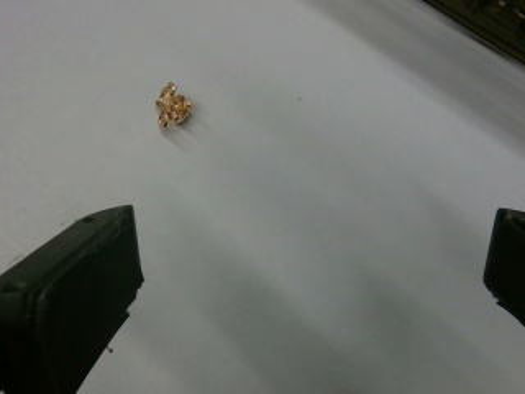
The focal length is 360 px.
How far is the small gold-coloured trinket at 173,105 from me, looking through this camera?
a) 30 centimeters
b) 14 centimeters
b)
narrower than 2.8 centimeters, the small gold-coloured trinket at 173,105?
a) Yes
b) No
a)
